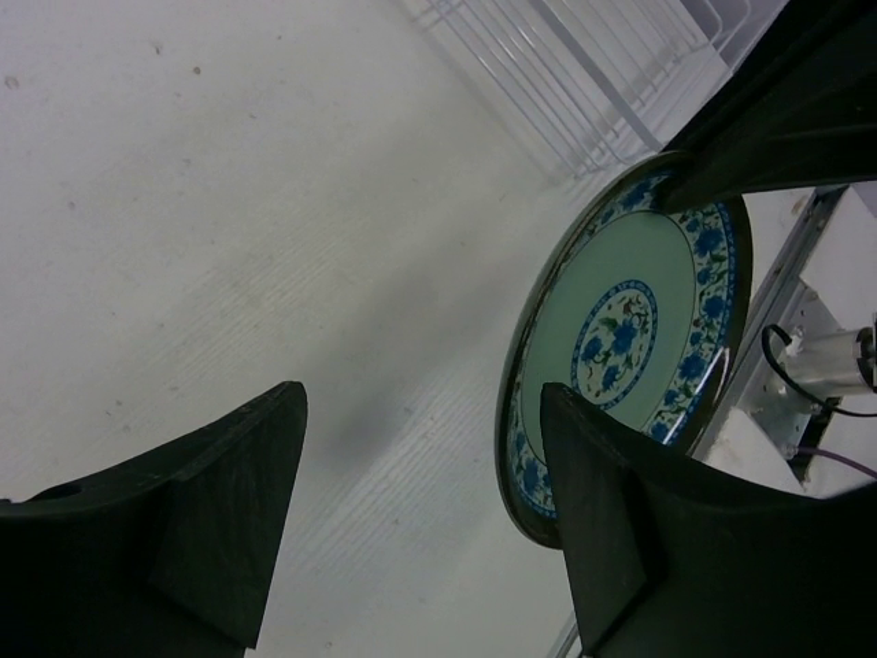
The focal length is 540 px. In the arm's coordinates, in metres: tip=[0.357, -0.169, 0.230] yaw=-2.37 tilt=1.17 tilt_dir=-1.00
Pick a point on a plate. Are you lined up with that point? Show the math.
Plate: pixel (635, 314)
Where the gripper would land if it went straight down: (291, 438)
Gap right in the picture ≈ 0.097 m
Gap up in the picture ≈ 0.038 m
Picture right, in the arm's axes = (cos(yaw), sin(yaw)) = (cos(-2.37), sin(-2.37)) = (-0.717, -0.697)
Picture up, in the arm's axes = (-sin(yaw), cos(yaw)) = (0.697, -0.717)
Move = gap right × picture right + gap up × picture up = 0.097 × (-0.717, -0.697) + 0.038 × (0.697, -0.717) = (-0.043, -0.095) m
New position = tip + move = (0.357, -0.169) + (-0.043, -0.095) = (0.314, -0.264) m
Length of the move = √((-0.043)² + (-0.095)²) = 0.104 m
Lined up (within 0.02 m)? 0.104 ≥ 0.02, so no
